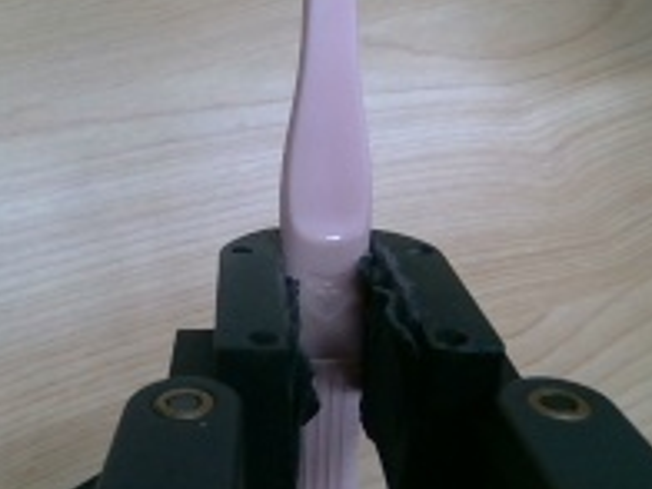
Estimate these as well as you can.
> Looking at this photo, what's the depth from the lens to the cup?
I can't tell, because I don't see any cup.
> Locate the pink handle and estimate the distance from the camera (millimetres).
(324, 197), 103 mm
